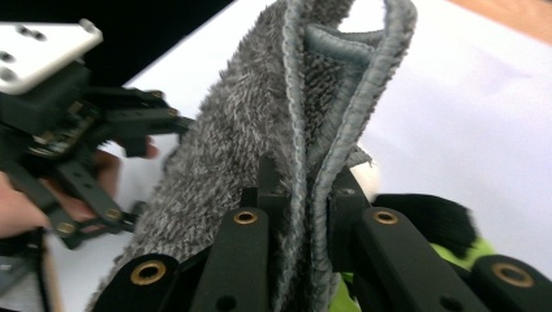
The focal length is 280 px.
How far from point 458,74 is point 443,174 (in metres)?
0.100

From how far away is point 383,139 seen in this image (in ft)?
0.823

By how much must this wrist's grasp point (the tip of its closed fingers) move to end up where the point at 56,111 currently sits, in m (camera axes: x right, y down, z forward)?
(-0.133, -0.032, 0.046)

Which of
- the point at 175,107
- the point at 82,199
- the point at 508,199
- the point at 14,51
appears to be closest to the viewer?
the point at 14,51

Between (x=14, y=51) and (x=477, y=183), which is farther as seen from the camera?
(x=477, y=183)

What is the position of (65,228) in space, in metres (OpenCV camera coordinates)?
(-0.110, 0.038, 0.148)

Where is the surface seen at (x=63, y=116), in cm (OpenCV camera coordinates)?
(-12.9, -2.4, 17.0)

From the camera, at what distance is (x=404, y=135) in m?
0.247

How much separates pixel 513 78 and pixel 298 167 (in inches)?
10.20

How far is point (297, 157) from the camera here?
3.38 inches

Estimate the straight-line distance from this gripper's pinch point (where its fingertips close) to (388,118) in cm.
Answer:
17.8

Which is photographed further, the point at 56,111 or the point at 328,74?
the point at 56,111

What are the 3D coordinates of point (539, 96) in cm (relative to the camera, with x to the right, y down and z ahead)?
(21.3, -4.8, 22.7)

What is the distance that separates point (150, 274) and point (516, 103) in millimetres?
290

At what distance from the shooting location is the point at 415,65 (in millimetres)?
272

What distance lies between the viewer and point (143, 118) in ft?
0.682

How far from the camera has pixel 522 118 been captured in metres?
0.224

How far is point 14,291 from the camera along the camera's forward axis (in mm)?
296

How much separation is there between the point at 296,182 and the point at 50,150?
158 millimetres

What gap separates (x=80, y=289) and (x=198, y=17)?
14.65 inches

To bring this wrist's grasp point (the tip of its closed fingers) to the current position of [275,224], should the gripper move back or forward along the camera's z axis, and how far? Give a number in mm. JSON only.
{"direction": "back", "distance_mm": 32}

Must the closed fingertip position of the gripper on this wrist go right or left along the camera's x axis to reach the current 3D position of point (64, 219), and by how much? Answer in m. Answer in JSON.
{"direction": "left", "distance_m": 0.122}

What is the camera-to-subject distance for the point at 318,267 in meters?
0.080

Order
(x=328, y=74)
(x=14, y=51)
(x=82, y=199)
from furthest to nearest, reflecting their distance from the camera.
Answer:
(x=82, y=199) > (x=14, y=51) > (x=328, y=74)

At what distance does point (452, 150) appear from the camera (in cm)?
23.0

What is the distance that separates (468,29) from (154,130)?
304mm

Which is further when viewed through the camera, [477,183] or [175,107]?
[175,107]
